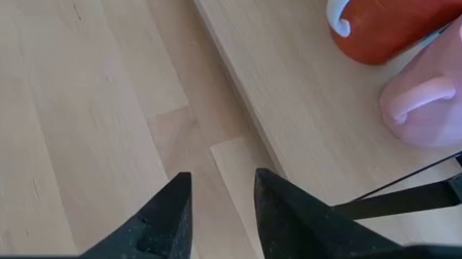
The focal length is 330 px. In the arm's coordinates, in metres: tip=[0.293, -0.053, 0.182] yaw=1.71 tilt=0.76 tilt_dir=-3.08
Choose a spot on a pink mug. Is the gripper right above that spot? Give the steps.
Pink mug: at (449, 102)
Where the gripper would land: (184, 244)
Offset right in the image ≈ 0.176 m
Offset up in the image ≈ 0.085 m
Image right, in the arm's axes = (cos(yaw), sin(yaw)) = (cos(1.71), sin(1.71)) = (-0.139, 0.990)
Image up, in the arm's axes = (-sin(yaw), cos(yaw)) = (-0.990, -0.139)
Move = offset right × image right + offset up × image up = 0.176 × (-0.139, 0.990) + 0.085 × (-0.990, -0.139) = (-0.109, 0.162) m
Target = tip + move = (0.293, -0.053) + (-0.109, 0.162) = (0.184, 0.109) m
Length of the move = √((-0.109)² + 0.162²) = 0.195 m
Lined up (within 0.02 m)? 0.195 ≥ 0.02, so no
